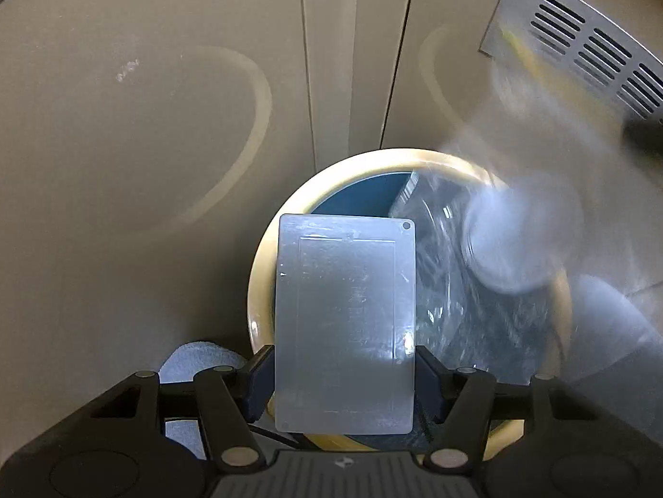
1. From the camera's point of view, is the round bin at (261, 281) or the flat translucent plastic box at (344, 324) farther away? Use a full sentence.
For the flat translucent plastic box at (344, 324) versus the round bin at (261, 281), the deeper object is the round bin.
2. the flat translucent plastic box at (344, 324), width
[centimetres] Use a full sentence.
The breadth of the flat translucent plastic box at (344, 324) is about 5.6 centimetres.
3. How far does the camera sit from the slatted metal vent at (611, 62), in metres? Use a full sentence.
Seen from the camera, the slatted metal vent at (611, 62) lies at a depth of 0.149 metres.
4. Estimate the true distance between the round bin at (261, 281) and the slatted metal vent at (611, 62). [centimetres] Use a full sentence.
In the real scene, the round bin at (261, 281) and the slatted metal vent at (611, 62) are separated by 29.8 centimetres, point to point.
